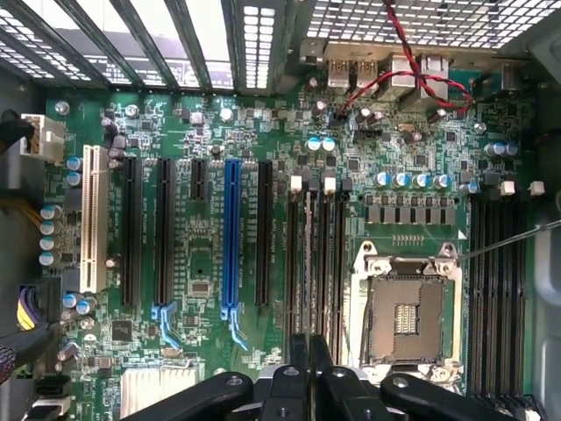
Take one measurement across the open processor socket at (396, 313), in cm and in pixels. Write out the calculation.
Actual span ≈ 7.9 cm
Edge pixels: (345, 313), (460, 315)
Apparent span = √((460 − 345)² + (315 − 313)²) = 115 px
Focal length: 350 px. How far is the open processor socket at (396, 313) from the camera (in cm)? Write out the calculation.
Distance = focal length × actual span ÷ apparent span = 350 × 7.9 ÷ 115 = 24.0 cm
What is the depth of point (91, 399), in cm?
21.1
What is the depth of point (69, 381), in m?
0.208
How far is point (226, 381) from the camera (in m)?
0.099
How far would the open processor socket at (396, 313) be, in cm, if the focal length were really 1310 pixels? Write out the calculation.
Distance = focal length × actual span ÷ apparent span = 1310 × 7.9 ÷ 115 = 90.0 cm
